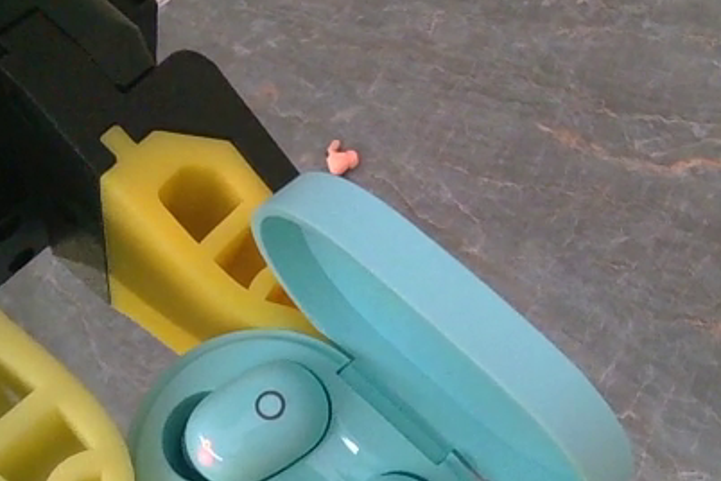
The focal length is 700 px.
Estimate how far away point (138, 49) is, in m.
0.101
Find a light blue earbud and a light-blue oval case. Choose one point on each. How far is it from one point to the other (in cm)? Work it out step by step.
Light blue earbud: at (266, 417), depth ≈ 9.9 cm
Light-blue oval case: at (449, 390), depth ≈ 10.9 cm
Difference in the image plane ≈ 2.7 cm
Depth difference = 10.9 − 9.9 = 1.0 cm
Total distance = √(difference in the image plane² + depth difference²) = √(2.7² + 1.0²) = 2.9 cm
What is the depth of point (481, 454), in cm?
10.7
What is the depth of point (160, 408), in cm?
10.6
